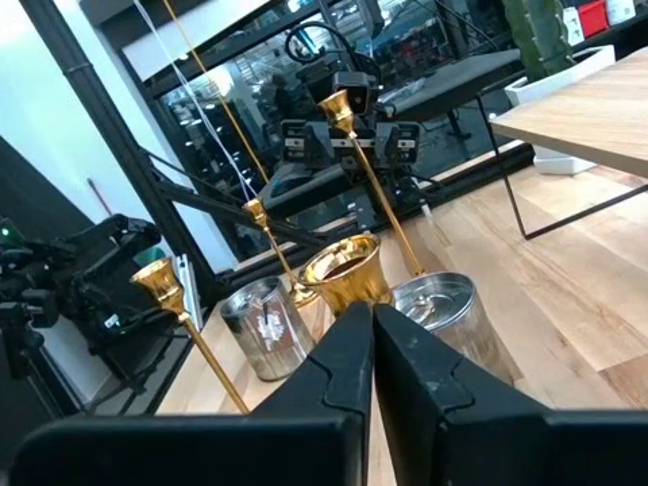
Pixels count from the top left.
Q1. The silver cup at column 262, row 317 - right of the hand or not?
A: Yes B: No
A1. B

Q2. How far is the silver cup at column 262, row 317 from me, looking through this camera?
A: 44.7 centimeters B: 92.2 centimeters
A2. A

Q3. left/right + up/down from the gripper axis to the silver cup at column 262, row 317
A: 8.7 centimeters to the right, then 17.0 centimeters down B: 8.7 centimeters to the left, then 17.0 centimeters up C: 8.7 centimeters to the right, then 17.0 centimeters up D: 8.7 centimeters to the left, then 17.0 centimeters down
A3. D

